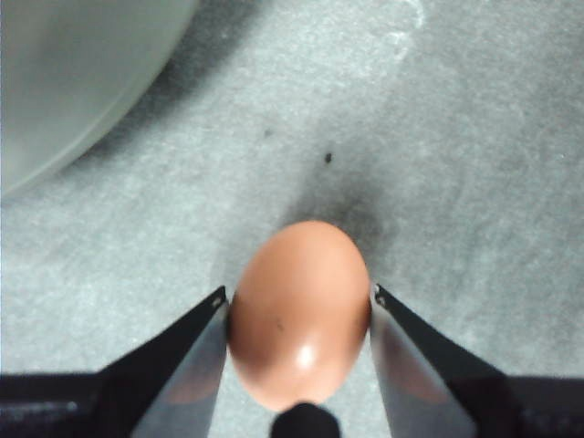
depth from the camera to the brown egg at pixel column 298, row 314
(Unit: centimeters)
10.8

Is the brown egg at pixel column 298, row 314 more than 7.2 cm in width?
No.

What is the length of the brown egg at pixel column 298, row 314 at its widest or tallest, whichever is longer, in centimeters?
5.5

